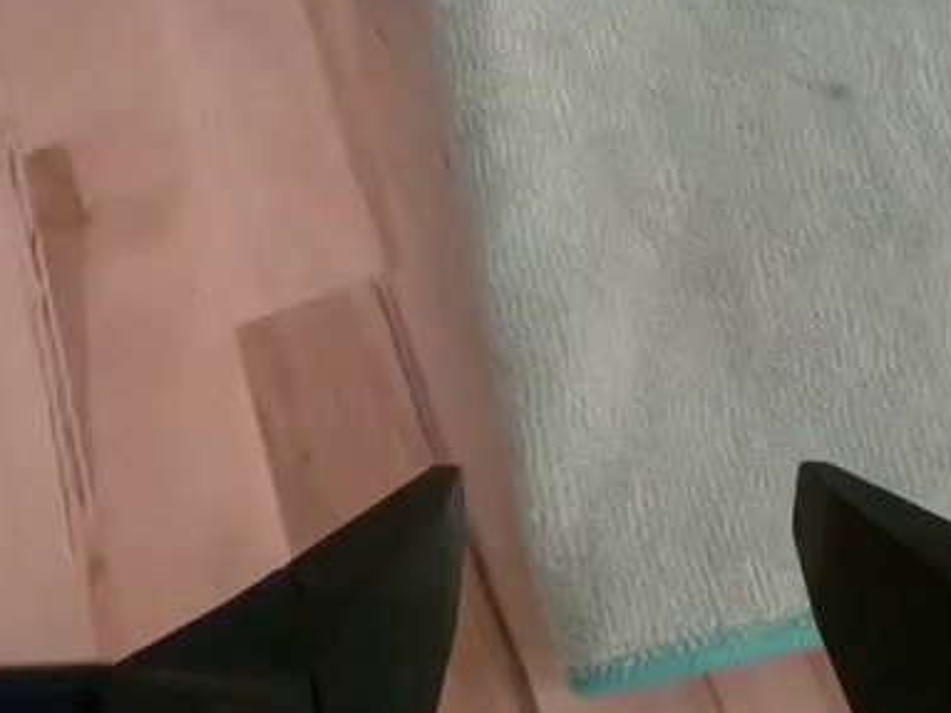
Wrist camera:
### Advance the TCP 10 cm along its approach direction: would it remain short of the light green towel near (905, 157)?
no

### Checking alignment with the light green towel: does the arm go left or right?
right

